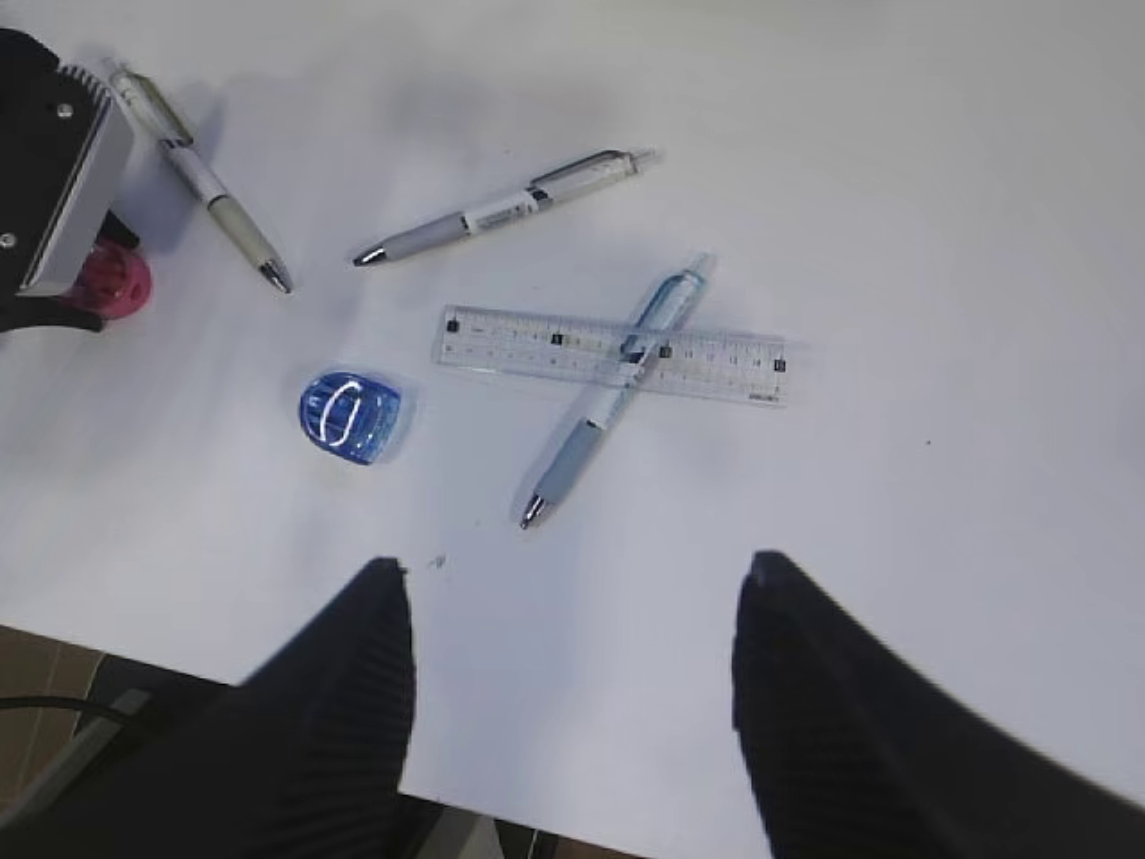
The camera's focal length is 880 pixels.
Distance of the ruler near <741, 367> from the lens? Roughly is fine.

Approx. 39 cm.

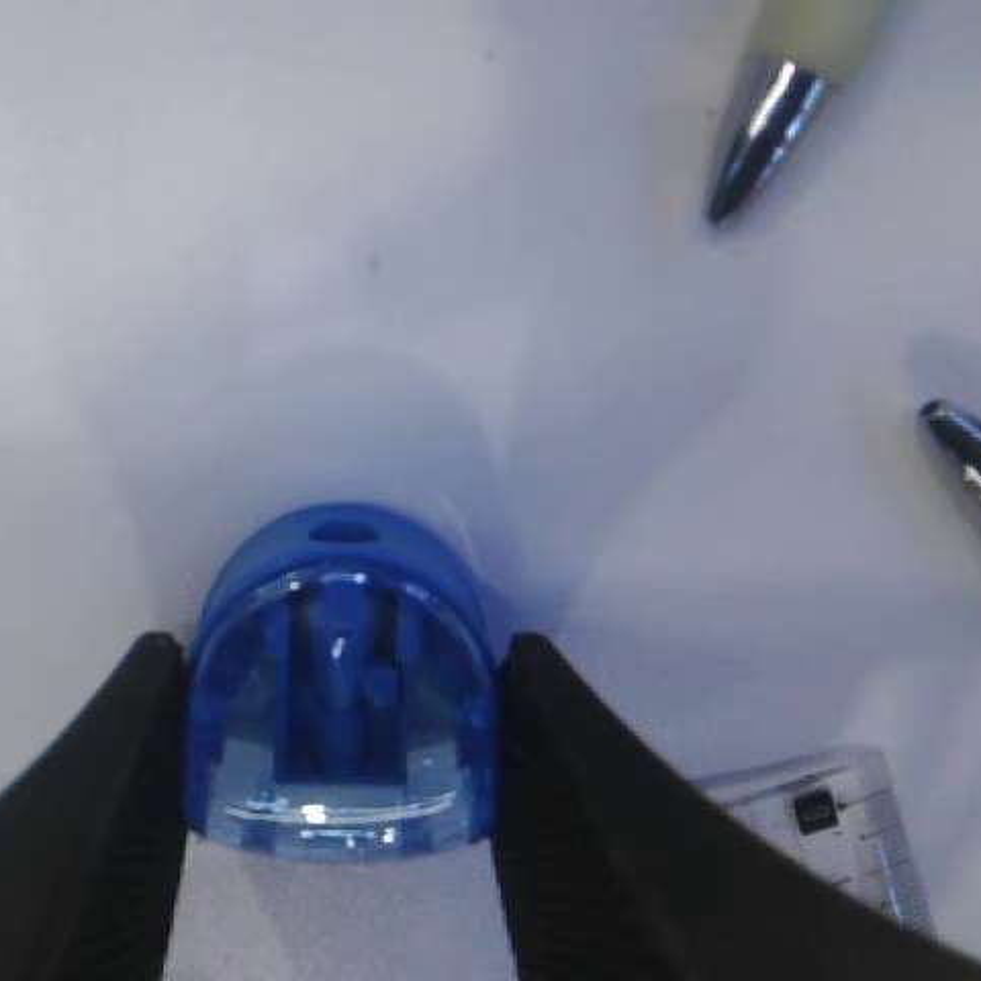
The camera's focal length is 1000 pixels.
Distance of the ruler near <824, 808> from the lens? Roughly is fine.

Approx. 13 cm.

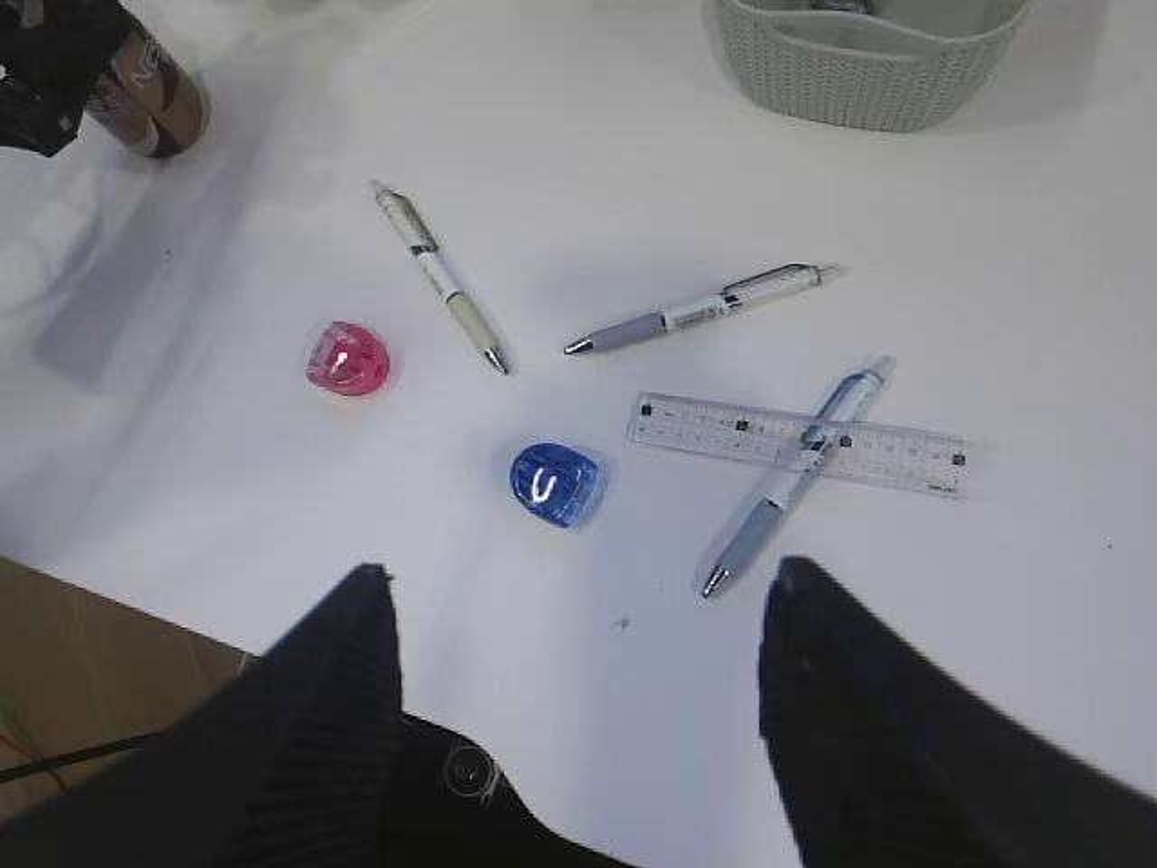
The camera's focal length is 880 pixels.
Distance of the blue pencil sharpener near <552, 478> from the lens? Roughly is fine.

Approx. 43 cm.

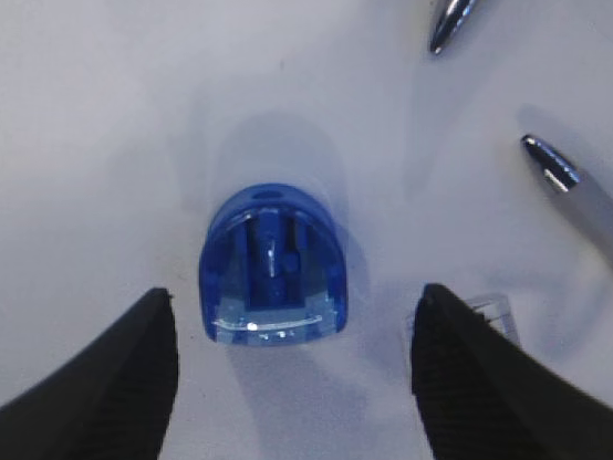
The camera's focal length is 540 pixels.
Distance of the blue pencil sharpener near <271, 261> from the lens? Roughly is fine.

Approx. 13 cm.

